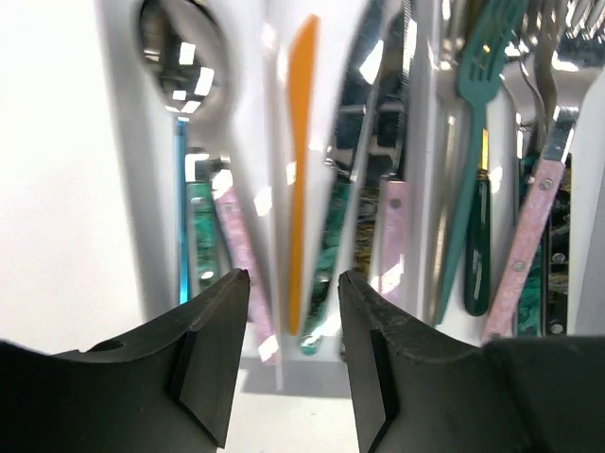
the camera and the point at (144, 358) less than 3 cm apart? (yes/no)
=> no
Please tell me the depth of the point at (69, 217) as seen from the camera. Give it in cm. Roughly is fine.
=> 25 cm
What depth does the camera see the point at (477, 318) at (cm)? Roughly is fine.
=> 22 cm
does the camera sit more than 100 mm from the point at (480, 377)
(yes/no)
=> no
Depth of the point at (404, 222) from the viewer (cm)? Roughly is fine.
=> 22 cm
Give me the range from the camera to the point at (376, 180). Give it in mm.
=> 211 mm
